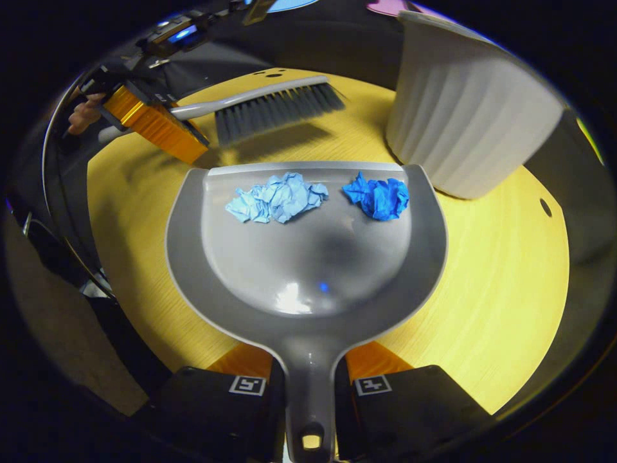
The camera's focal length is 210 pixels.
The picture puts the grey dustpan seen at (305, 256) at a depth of 154 mm.
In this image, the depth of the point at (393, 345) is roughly 136 mm.
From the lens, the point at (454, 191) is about 176 mm away.
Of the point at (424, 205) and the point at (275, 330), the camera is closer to the point at (275, 330).
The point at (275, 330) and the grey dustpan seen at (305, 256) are 65 mm apart.
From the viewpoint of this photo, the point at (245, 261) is 153 mm away.
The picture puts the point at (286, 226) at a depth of 163 mm.
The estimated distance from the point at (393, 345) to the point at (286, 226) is 145 mm.
